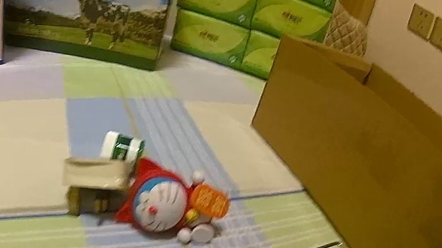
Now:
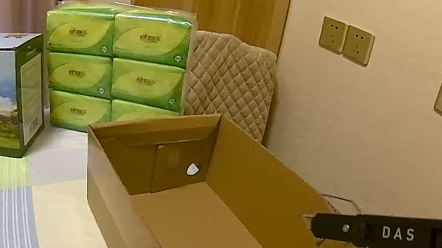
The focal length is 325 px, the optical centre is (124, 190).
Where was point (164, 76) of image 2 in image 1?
[311, 17]
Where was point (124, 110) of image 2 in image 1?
[262, 43]
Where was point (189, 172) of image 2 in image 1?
hidden
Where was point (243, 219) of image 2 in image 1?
hidden
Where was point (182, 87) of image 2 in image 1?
[326, 31]
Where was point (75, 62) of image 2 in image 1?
out of view
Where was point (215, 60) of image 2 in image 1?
hidden
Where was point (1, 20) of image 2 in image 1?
out of view
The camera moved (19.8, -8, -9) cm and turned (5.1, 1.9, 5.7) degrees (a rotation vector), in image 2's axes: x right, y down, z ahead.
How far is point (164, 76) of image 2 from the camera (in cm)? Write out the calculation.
Same point in image 1: (311, 17)
Lens distortion: too large to triangulate
Depth by eye ≈ 54.1 cm
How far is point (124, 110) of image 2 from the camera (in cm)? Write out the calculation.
Same point in image 1: (262, 43)
Lens distortion: too large to triangulate
Depth by eye ≈ 60.0 cm
